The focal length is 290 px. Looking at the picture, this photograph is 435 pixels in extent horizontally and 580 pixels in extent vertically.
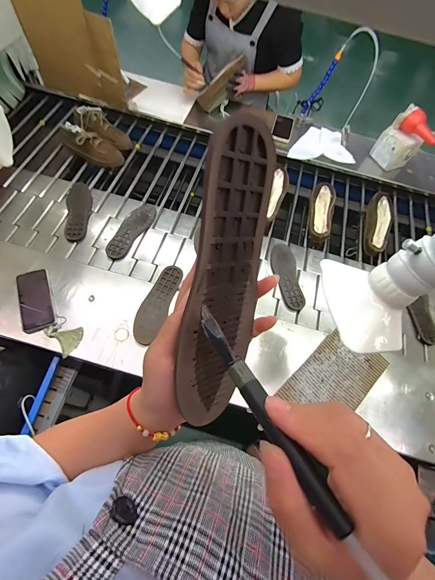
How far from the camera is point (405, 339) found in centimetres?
86.7

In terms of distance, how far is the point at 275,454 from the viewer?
151 mm

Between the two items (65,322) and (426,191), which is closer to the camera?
(65,322)

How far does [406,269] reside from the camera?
41.7 cm

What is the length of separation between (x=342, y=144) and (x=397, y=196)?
1.025ft

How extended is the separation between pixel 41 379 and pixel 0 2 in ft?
3.880

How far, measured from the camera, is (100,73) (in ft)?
3.596

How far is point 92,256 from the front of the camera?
2.904ft

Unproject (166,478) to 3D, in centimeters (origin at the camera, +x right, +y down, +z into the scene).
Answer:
(-4.3, 16.2, 24.6)

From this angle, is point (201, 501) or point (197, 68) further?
point (197, 68)

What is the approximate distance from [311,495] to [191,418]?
0.110m

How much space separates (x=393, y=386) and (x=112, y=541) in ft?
2.564

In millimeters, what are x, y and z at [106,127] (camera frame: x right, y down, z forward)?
(-429, -624, 1104)

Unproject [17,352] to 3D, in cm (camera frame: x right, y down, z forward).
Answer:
(-51.5, 16.1, 73.9)

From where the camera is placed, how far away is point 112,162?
1105 millimetres

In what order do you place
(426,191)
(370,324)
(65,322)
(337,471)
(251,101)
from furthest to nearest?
(251,101), (426,191), (65,322), (370,324), (337,471)

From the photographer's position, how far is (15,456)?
274 millimetres

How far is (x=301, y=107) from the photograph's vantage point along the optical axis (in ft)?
4.414

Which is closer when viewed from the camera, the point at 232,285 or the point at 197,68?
the point at 232,285

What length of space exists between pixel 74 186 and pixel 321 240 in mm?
886

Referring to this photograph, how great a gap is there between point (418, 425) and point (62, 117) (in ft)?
5.388

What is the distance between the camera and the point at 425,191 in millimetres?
1169

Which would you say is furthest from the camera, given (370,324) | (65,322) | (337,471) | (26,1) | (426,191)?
(426,191)
